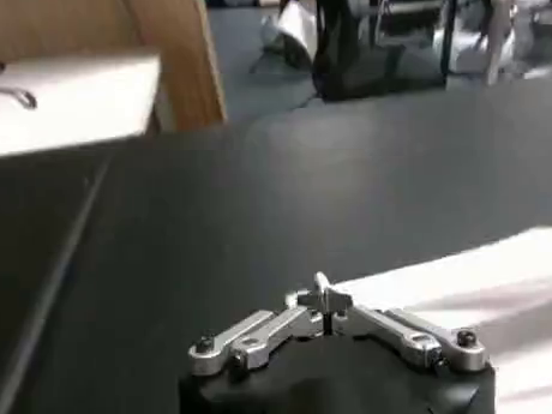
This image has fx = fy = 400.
The estimated depth of the T-shirt located at (x=549, y=295) from the camera is 27 cm.
The surface at (x=69, y=253) is at a depth of 41 cm.
Of the surface at (x=24, y=395) and the surface at (x=96, y=88), the one in front from the camera's view is the surface at (x=24, y=395).
The camera is separated from the surface at (x=497, y=156) by 45 cm.
